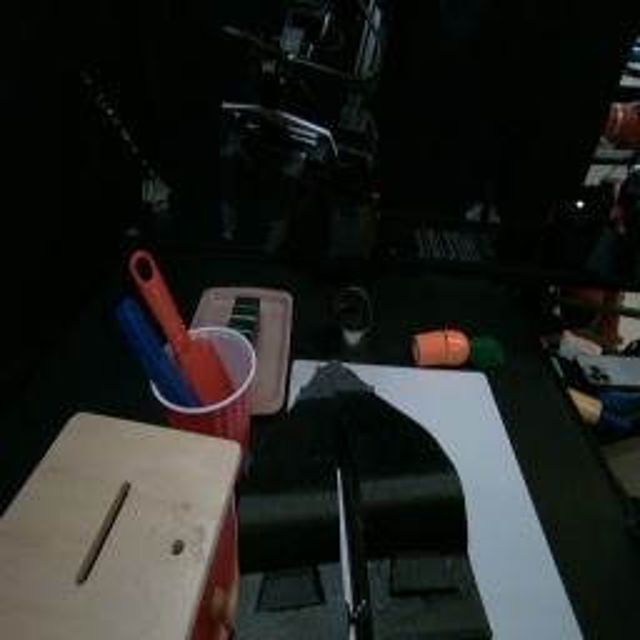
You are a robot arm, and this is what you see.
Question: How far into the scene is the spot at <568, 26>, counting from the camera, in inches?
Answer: 26.0 in.

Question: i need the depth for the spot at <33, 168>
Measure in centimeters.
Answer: 53.2 cm.

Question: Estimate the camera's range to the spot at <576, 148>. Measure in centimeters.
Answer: 74.1 cm.

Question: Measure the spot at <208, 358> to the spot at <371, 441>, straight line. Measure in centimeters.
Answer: 32.5 cm.

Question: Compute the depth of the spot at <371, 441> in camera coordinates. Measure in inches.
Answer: 3.7 in.

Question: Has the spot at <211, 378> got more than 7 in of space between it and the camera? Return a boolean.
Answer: True

